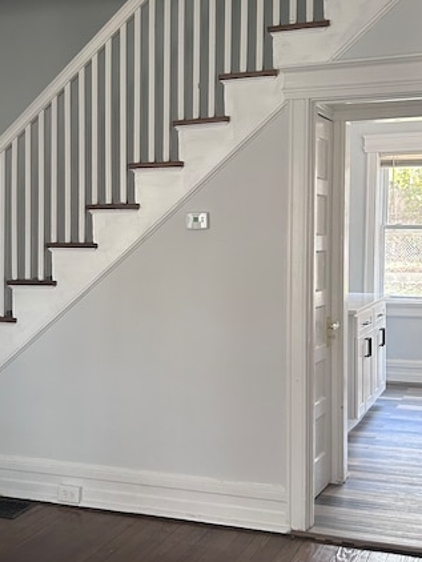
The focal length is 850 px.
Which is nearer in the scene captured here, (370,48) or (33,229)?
(370,48)

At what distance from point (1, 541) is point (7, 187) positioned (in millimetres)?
2097

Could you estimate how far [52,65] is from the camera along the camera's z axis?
5471mm

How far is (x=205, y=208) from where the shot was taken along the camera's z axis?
13.8 feet

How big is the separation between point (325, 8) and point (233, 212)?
104 centimetres

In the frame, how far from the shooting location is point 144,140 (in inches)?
193

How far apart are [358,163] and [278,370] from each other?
198 inches

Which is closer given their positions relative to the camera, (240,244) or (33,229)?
(240,244)

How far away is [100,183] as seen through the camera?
5.08 m

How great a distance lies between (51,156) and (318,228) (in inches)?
62.5

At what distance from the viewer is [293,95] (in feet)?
13.2

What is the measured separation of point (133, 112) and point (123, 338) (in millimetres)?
1303

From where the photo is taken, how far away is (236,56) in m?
4.45

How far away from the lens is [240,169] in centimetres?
414

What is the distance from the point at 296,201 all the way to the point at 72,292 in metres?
1.28

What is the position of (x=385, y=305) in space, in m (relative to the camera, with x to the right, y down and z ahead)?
(1.64, 0.23, 8.07)

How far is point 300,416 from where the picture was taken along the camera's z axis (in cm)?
409

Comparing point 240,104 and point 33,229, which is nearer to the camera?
point 240,104

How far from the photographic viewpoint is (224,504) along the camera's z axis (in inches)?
166

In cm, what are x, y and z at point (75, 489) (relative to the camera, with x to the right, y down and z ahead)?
(-71, 109, 447)

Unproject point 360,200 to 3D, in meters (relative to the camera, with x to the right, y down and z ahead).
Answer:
(1.51, -0.82, 8.71)
